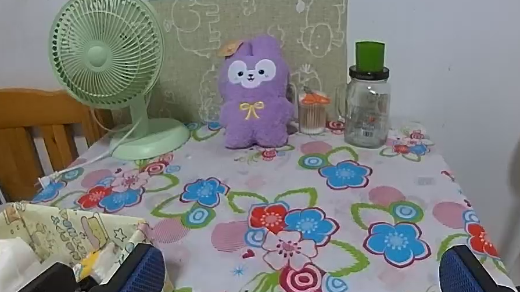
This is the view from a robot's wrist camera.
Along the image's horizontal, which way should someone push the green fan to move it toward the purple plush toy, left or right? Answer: Right
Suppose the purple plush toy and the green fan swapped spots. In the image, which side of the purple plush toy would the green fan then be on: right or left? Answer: Right
